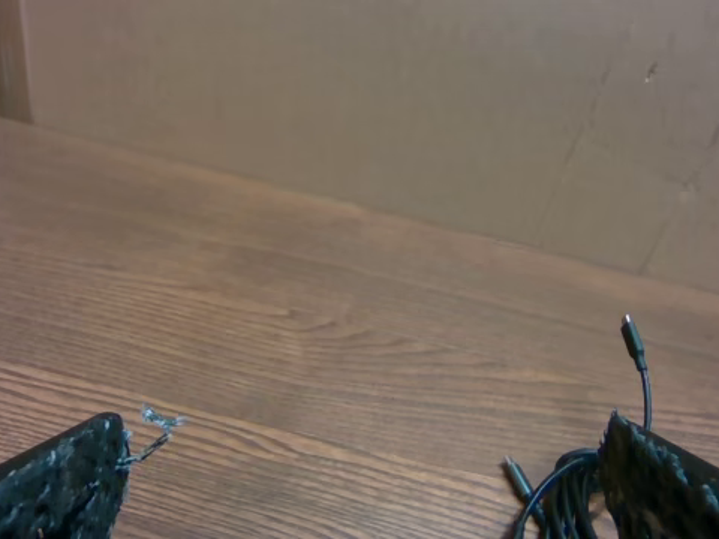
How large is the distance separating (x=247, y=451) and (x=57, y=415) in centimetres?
10.9

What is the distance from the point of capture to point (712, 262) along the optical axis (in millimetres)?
599

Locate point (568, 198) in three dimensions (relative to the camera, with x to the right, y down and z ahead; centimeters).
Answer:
(25.4, -8.7, 58.5)

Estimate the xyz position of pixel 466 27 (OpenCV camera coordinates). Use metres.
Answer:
(0.114, -0.258, 0.513)

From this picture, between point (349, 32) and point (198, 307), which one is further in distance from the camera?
point (349, 32)

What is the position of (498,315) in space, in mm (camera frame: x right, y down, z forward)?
(132, 43, 459)

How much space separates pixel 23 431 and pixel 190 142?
43.1cm

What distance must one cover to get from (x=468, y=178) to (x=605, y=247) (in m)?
0.199

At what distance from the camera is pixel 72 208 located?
47.3 centimetres

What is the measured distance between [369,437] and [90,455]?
0.793ft

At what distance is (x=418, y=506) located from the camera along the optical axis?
0.272 metres

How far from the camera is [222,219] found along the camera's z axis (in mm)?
515

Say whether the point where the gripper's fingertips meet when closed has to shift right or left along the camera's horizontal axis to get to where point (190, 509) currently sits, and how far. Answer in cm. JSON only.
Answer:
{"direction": "left", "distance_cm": 8.7}

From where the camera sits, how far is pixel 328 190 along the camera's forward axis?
24.48 inches

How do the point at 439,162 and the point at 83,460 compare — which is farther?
the point at 439,162

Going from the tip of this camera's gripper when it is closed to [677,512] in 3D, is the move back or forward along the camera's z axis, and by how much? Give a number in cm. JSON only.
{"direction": "back", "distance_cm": 2.3}

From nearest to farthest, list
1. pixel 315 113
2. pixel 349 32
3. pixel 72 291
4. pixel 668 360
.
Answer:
pixel 72 291 < pixel 668 360 < pixel 349 32 < pixel 315 113

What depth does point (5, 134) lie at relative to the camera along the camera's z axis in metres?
0.592

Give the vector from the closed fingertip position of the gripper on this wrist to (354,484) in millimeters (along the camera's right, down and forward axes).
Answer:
(-4, 89, 182)

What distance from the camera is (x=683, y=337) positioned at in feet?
1.613

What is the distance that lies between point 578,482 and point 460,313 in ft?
0.632

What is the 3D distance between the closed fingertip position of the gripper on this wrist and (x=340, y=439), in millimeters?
219

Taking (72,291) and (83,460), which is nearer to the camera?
(83,460)

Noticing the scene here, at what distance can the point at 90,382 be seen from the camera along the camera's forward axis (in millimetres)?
303

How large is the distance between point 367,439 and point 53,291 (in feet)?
0.851

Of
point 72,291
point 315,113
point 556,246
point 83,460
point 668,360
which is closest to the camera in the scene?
point 83,460

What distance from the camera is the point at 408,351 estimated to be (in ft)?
1.270
